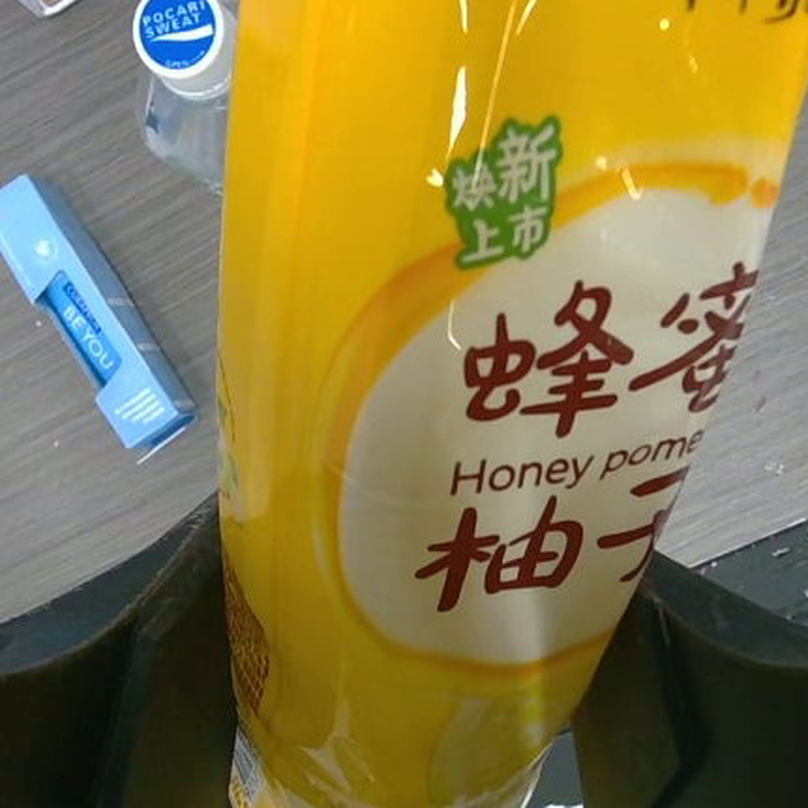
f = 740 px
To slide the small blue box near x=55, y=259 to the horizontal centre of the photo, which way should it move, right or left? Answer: right
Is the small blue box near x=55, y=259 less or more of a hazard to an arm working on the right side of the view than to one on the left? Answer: less
